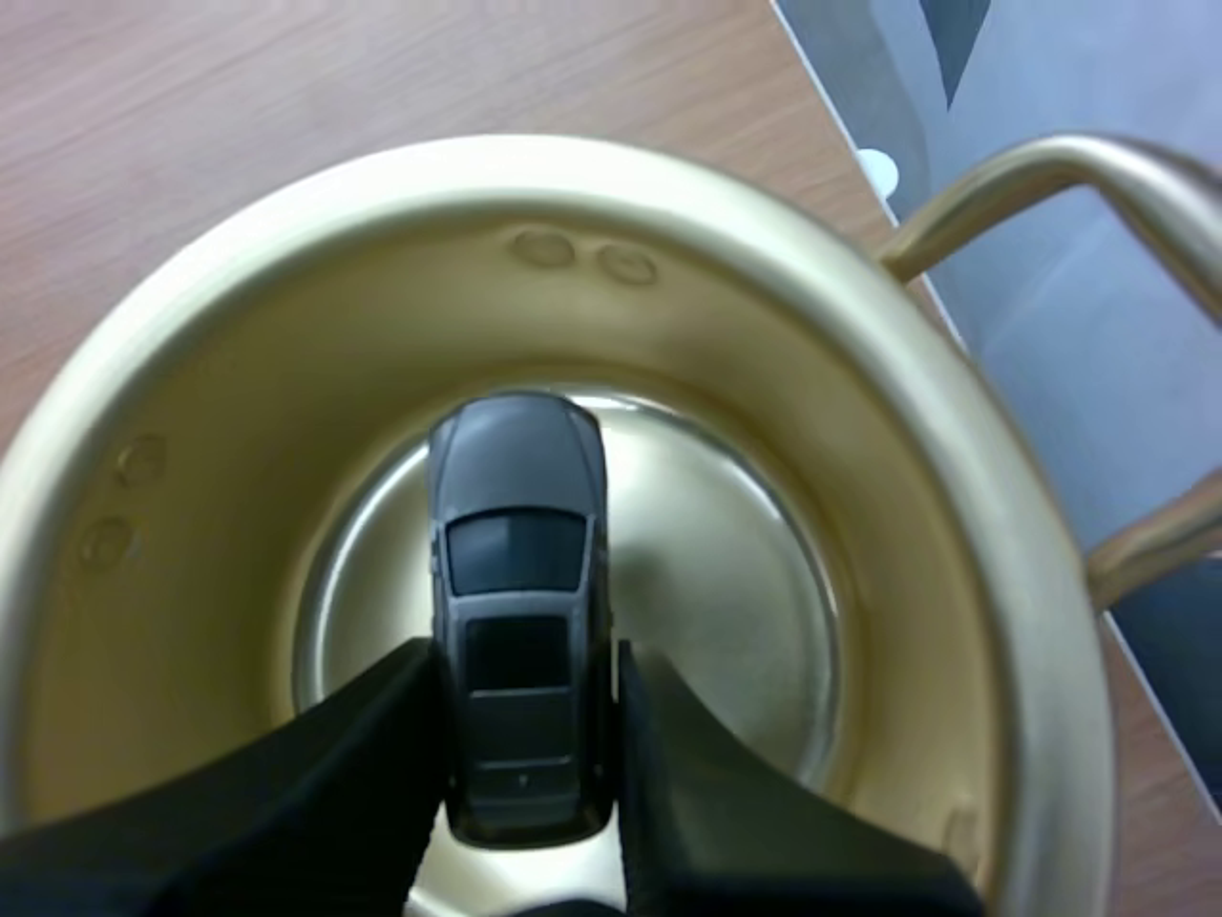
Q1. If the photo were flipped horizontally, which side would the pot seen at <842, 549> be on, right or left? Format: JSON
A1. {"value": "left"}

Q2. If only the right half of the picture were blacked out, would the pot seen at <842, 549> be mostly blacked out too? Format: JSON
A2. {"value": "yes"}

